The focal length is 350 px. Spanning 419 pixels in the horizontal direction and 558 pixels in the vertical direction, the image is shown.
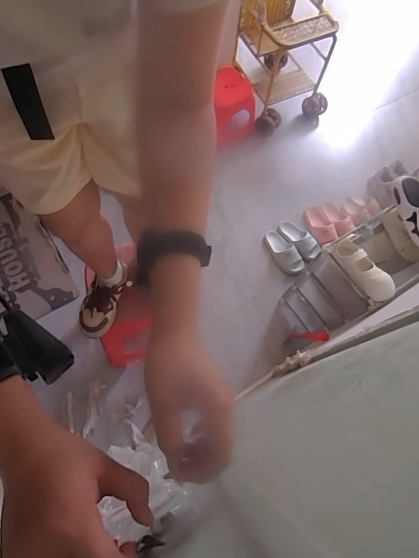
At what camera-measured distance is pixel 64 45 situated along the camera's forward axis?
260 mm

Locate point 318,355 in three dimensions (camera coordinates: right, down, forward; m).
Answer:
(0.272, 0.188, 0.891)

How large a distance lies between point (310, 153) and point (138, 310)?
1440mm

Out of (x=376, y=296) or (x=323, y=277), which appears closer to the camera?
(x=376, y=296)

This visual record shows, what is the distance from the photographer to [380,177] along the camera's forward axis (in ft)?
6.24

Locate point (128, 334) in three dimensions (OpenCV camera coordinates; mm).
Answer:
(-354, 235, 1518)

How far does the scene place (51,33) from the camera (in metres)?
0.24

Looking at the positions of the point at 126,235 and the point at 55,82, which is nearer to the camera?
the point at 55,82

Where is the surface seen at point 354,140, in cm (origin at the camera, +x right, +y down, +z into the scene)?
(87.7, -84.3, 212.1)

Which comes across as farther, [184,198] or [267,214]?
[267,214]

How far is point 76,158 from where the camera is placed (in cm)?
57.1

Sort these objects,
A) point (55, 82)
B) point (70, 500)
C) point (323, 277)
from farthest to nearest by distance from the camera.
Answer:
point (323, 277)
point (55, 82)
point (70, 500)

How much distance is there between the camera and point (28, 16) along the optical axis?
0.22m

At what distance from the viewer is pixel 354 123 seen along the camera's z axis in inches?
87.53

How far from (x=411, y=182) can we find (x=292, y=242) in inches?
23.11

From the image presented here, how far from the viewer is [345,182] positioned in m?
1.97

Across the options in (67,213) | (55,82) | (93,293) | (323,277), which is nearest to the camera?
(55,82)

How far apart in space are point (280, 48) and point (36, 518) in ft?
6.50

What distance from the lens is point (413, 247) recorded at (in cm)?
135.1

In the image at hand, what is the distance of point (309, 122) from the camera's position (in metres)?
2.18

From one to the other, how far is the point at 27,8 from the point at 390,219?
144.7 cm

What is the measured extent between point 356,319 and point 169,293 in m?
1.06

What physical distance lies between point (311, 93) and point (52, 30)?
7.187 feet
